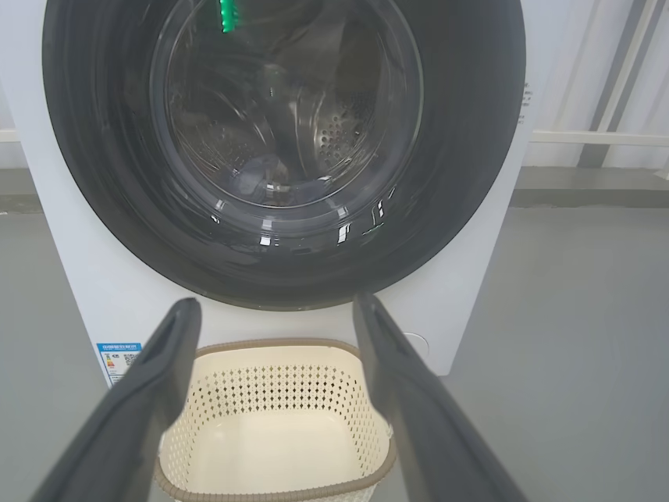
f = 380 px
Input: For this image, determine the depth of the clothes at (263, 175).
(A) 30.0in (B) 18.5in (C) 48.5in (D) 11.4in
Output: (B)
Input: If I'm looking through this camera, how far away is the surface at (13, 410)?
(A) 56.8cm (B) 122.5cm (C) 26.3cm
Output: (A)
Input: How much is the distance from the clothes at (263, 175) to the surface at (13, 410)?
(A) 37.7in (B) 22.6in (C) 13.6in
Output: (B)
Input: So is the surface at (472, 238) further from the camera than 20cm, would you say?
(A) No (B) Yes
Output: (B)
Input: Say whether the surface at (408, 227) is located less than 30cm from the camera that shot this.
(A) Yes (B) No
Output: (B)
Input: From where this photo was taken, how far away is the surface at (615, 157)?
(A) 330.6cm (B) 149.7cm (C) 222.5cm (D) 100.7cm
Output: (B)
